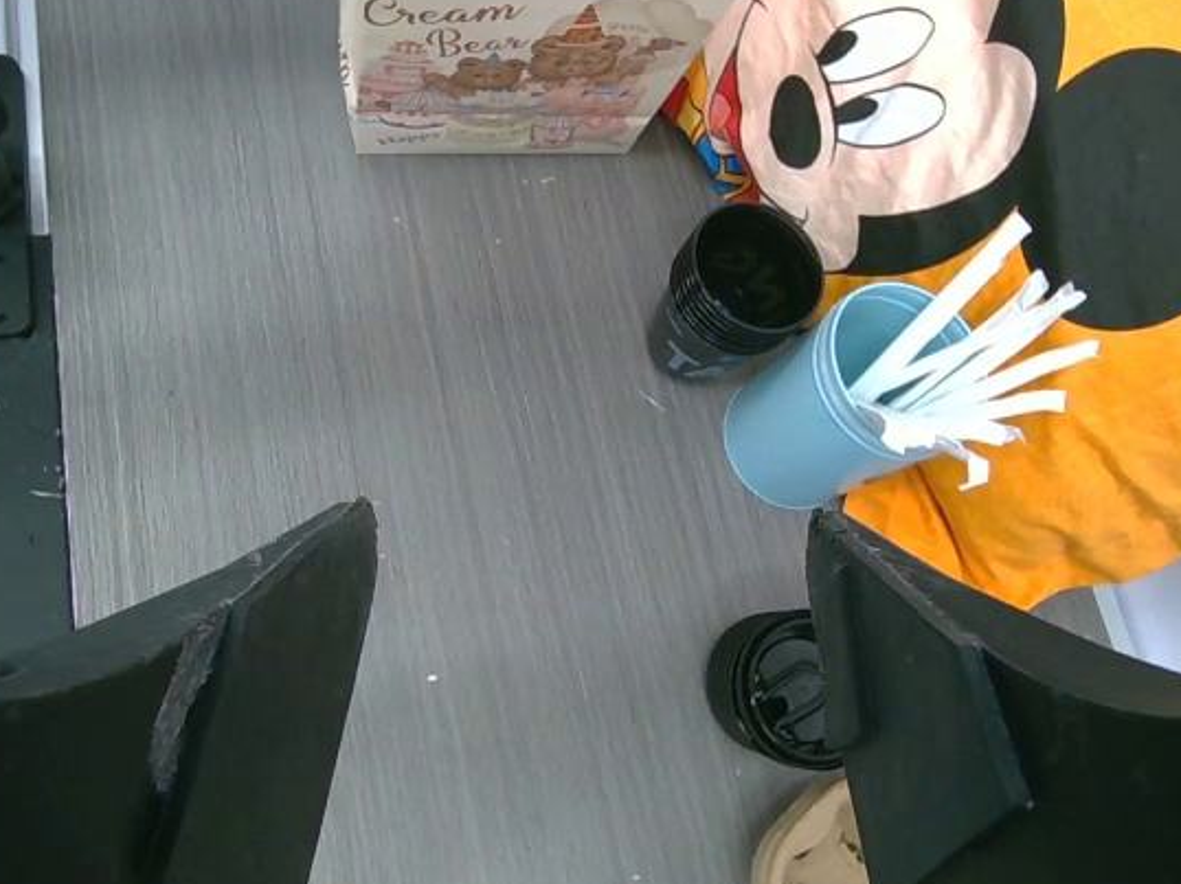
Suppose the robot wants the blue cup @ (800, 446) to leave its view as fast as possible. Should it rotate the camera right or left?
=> left
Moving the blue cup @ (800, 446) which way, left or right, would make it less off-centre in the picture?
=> left
